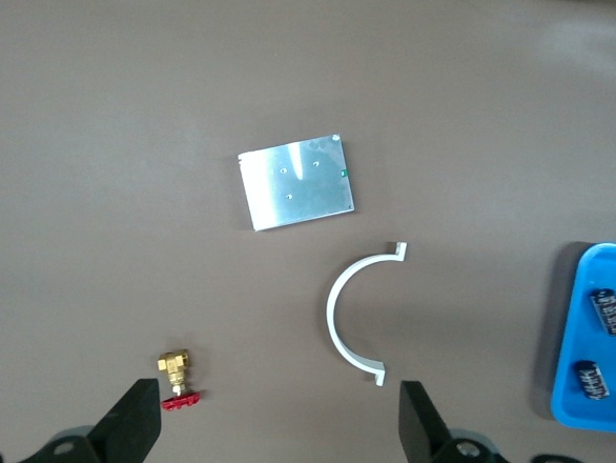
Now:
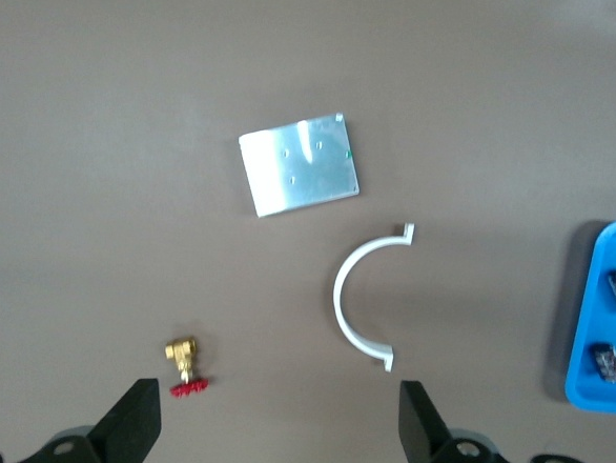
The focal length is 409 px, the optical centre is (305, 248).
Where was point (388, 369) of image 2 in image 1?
[379, 385]
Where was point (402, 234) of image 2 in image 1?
[394, 251]
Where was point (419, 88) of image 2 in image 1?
[412, 113]
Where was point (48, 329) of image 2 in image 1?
[39, 340]
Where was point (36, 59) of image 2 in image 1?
[41, 73]
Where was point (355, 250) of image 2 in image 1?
[349, 267]
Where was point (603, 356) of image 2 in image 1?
[587, 374]
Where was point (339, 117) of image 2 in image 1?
[335, 137]
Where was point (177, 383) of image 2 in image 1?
[168, 396]
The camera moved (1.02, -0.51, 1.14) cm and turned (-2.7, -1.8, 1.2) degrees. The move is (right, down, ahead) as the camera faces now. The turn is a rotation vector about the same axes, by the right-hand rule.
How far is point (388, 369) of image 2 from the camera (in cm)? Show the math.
Match in image 1: (379, 385)
Lens distortion: small
Corrected for the turn = (379, 385) rotated by (2.7, 1.8, -1.2) degrees = (394, 363)
Disparity in x = 394 - 388 = 6 px, too small to triangulate
Estimated depth ≈ 55.4 cm
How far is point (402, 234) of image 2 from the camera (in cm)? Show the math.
Match in image 1: (394, 251)
Lens distortion: small
Corrected for the turn = (394, 251) rotated by (2.7, 1.8, -1.2) degrees = (407, 230)
Disparity in x = 407 - 402 = 5 px, too small to triangulate
Estimated depth ≈ 55.2 cm
